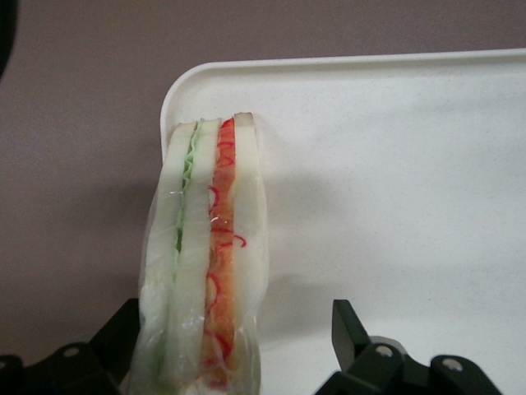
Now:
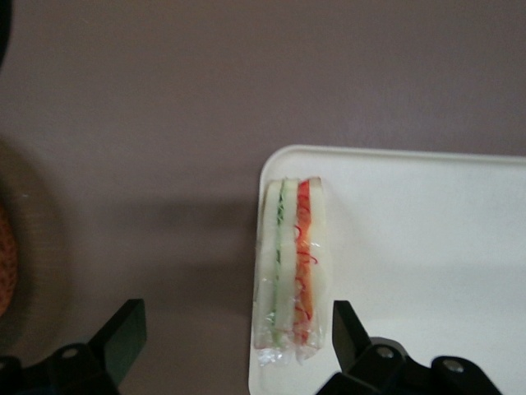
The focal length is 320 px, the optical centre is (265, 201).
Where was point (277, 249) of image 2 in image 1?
[177, 229]
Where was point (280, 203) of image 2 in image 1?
[189, 155]
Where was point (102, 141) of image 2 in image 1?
out of view
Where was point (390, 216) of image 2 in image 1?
[364, 161]
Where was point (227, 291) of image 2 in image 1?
hidden
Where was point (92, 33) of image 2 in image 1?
out of view
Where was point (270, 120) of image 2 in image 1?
[167, 30]
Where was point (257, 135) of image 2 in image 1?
[151, 56]
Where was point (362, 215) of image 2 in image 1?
[322, 163]
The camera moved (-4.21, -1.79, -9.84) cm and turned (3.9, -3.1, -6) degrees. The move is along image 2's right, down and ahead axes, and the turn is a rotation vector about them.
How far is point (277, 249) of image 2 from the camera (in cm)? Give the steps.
In image 1: (177, 229)
Lens distortion: small
Corrected for the turn = (177, 229) rotated by (-3.9, 3.1, 6) degrees = (191, 242)
Shift in x = 191 - 277 = -86 px
Pixels from centre = 191 - 265 = -74 px
Depth = (focal length × move right - pixels from centre × move ahead) / shift = (320 × (-4.21) - (-74) × (-9.84)) / (-86) = (-1347.2 - 728.16) / (-86) = -2075.36 / (-86) = 24.1 cm
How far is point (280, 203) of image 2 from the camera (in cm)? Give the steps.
In image 1: (189, 155)
Lens distortion: small
Corrected for the turn = (189, 155) rotated by (-3.9, 3.1, 6) degrees = (212, 171)
Shift in x = 212 - 280 = -68 px
Pixels from centre = 212 - 265 = -53 px
Depth = (focal length × move right - pixels from centre × move ahead) / shift = (320 × (-4.21) - (-53) × (-9.84)) / (-68) = (-1347.2 - 521.52) / (-68) = -1868.72 / (-68) = 27.5 cm
